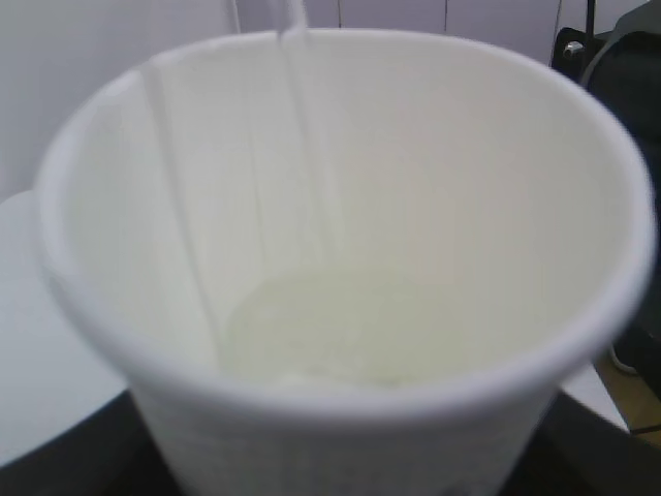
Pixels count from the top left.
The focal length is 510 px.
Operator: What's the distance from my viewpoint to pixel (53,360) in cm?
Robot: Estimated at 36.9 centimetres.
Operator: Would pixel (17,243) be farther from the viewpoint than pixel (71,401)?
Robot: yes
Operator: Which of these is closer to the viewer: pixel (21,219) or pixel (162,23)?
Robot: Pixel (21,219), by the look of it.
